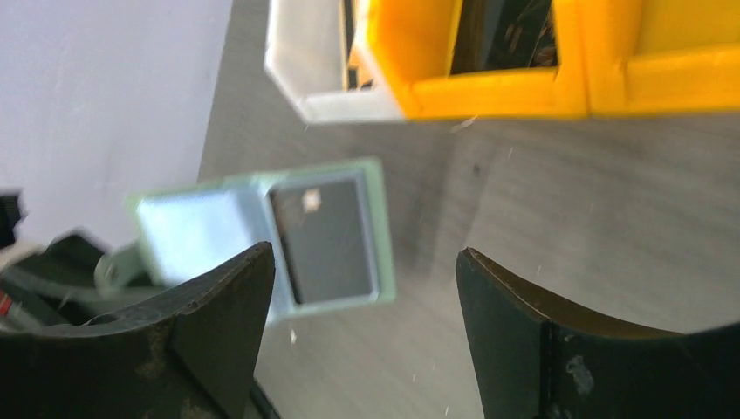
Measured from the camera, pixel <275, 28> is 12 inches away.
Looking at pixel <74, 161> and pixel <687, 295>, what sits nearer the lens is pixel <687, 295>.
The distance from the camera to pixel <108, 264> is 9 inches.
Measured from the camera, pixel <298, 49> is 13 inches away.
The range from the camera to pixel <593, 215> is 9 inches.
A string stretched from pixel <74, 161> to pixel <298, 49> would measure 17 inches.
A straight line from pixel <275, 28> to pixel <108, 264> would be 8 inches long.
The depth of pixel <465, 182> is 11 inches.
